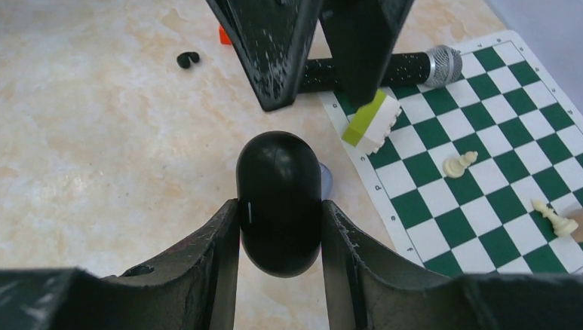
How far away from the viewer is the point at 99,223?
1.050ft

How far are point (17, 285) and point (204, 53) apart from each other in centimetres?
41.3

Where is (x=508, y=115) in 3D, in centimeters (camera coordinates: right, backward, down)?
(28.6, -42.6, -6.5)

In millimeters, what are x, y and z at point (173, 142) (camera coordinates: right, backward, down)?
(-130, -360, -25)

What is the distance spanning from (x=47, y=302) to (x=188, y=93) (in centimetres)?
38.0

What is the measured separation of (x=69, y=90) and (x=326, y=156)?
0.994 feet

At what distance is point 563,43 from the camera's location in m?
0.45

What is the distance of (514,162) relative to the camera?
0.40 metres

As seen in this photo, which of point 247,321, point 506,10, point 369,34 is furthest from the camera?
point 506,10

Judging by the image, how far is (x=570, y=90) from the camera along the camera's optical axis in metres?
0.46

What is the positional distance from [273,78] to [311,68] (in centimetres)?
27.8

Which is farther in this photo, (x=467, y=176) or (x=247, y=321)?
(x=467, y=176)

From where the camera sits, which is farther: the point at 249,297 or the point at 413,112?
the point at 413,112

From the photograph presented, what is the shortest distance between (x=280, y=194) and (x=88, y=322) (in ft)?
0.32

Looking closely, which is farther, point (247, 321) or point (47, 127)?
point (47, 127)

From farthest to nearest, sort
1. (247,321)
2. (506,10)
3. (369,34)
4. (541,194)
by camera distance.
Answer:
(506,10), (541,194), (247,321), (369,34)

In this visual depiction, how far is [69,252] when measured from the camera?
30.8 centimetres

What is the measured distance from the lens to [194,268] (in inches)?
2.96

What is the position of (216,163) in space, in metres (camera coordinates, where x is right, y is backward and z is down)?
(-0.082, -0.357, -0.002)

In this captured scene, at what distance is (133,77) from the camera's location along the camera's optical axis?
1.260ft

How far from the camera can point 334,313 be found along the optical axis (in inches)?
4.01

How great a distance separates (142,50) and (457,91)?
407mm

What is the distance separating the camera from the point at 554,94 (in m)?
0.45
